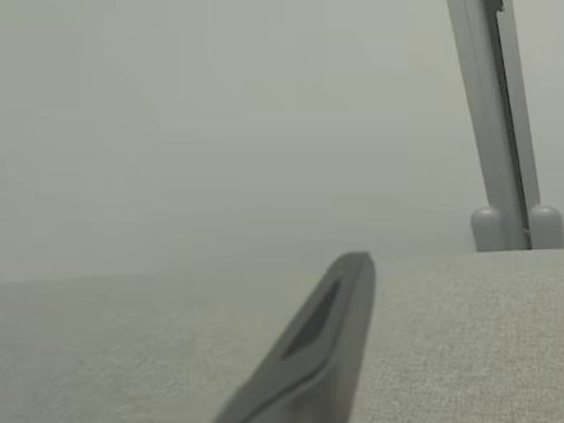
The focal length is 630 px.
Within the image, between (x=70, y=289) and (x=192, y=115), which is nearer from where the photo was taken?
(x=70, y=289)

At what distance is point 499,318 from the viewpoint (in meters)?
0.34

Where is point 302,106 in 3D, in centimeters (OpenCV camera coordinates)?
(2.4, -12.8, 79.7)

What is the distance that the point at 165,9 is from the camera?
2.677ft

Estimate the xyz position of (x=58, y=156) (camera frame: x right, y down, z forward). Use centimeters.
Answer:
(-29.9, -7.8, 102.0)

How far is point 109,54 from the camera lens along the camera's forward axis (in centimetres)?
88.8

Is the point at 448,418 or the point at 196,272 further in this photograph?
the point at 196,272

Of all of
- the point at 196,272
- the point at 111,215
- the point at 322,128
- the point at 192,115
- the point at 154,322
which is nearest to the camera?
the point at 154,322

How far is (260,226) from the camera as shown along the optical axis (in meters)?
0.92

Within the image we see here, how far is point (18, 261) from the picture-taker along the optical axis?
3.885 feet

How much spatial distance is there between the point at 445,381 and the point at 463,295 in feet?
0.27

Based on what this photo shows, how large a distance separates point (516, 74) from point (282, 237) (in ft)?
1.33

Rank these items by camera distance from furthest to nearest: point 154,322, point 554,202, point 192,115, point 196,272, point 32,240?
point 32,240
point 192,115
point 554,202
point 196,272
point 154,322

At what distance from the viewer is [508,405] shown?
10.93 inches

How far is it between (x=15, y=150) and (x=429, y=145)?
24.15 inches

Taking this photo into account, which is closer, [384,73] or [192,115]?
[384,73]

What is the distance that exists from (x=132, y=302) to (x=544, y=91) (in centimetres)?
44.6

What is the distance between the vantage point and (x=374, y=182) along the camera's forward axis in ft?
2.64

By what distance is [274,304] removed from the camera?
0.45m

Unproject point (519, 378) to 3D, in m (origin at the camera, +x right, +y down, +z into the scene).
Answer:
(0.112, 0.083, 0.291)

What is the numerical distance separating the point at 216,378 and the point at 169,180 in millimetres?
596

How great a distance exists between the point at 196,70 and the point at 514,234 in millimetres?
440

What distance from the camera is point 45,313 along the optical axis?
0.56 meters
